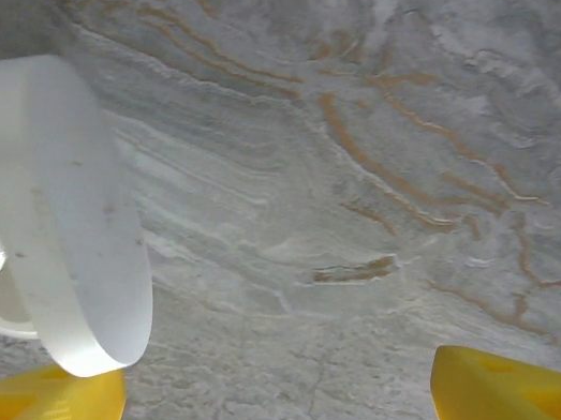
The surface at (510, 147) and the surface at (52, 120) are 4 inches apart.
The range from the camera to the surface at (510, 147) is 5 inches.
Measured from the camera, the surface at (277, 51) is 4 inches away.
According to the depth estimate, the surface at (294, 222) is 5 inches from the camera.
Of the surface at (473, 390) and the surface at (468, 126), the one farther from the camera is the surface at (468, 126).
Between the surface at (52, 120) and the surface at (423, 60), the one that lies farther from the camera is the surface at (423, 60).
